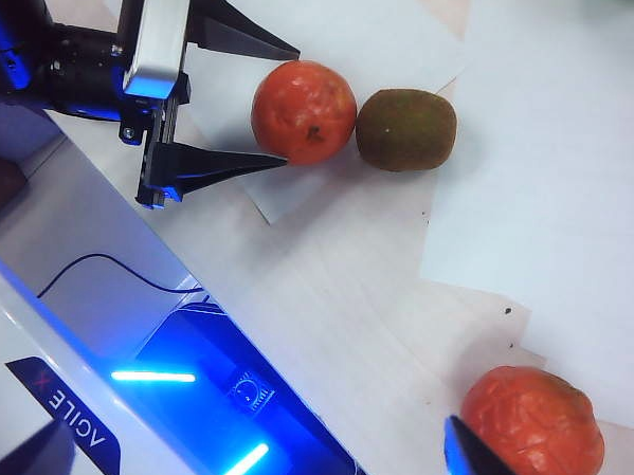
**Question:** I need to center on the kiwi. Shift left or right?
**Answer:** right

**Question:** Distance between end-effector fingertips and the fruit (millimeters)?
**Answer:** 261 millimetres

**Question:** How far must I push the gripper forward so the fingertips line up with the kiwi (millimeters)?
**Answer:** 263 millimetres

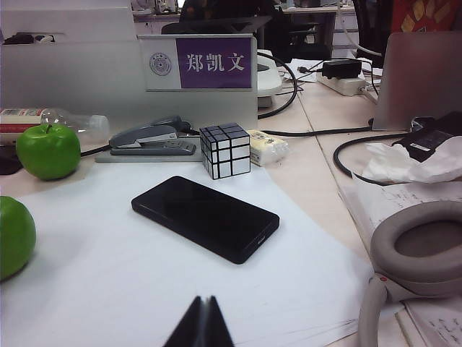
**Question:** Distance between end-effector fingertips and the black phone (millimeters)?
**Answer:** 272 millimetres

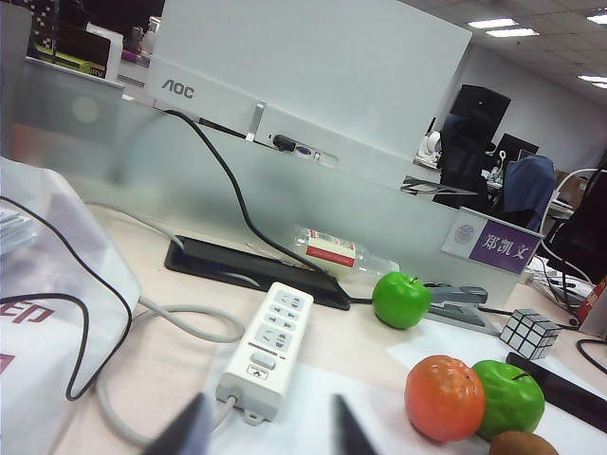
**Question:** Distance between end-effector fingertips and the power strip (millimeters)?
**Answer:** 318 millimetres

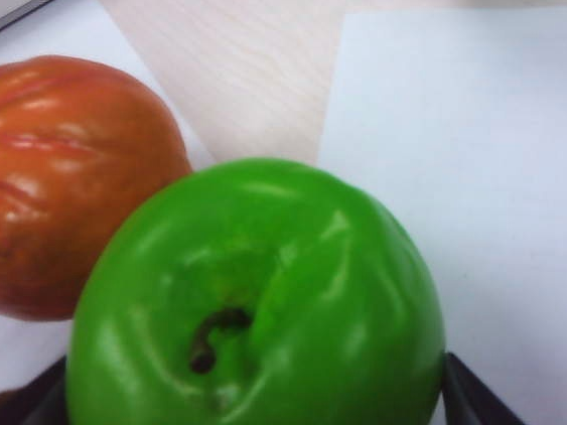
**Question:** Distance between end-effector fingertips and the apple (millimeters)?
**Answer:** 20 millimetres

